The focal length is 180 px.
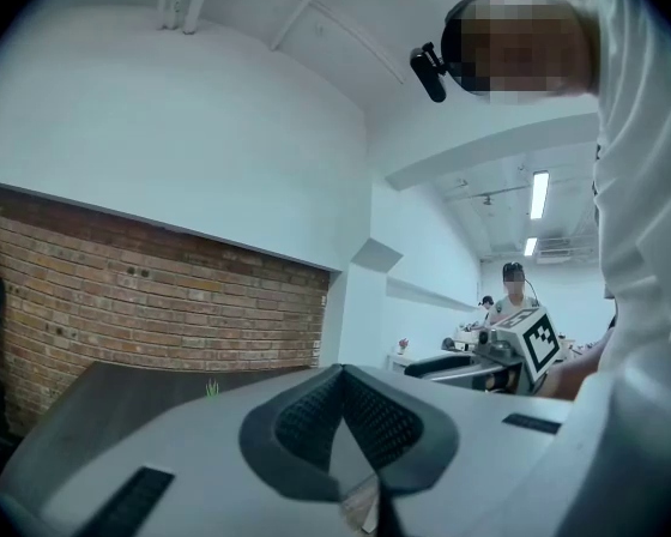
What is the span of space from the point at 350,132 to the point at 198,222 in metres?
1.423

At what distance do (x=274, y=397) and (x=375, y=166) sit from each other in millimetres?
1584

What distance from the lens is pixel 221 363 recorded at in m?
0.802

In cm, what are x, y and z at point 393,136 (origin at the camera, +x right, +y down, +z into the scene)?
(46.3, -107.5, 124.6)

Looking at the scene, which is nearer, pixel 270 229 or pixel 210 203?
pixel 210 203

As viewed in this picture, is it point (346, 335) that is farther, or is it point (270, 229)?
point (346, 335)

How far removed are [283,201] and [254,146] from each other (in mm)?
365

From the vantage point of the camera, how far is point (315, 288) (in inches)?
48.76

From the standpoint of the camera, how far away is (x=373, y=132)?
145.2cm

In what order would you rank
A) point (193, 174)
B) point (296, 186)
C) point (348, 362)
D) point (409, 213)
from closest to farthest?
1. point (193, 174)
2. point (296, 186)
3. point (348, 362)
4. point (409, 213)

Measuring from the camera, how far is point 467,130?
783mm

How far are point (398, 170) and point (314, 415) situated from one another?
140.3cm

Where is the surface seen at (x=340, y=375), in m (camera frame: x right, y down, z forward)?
(0.003, 0.066, 0.101)

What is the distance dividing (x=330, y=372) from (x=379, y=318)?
1311mm

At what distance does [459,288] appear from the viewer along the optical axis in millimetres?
2991

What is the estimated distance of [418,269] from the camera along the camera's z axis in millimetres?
1940

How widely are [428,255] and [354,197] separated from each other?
1.397 meters

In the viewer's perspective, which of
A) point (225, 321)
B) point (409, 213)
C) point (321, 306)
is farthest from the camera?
point (409, 213)

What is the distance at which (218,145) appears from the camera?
0.743 meters

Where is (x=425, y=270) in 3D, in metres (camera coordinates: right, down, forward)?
(1.099, 0.017, 2.063)

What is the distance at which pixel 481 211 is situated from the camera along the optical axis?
9.177 ft

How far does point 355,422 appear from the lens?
0.281 feet

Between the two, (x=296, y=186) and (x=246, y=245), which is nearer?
(x=246, y=245)
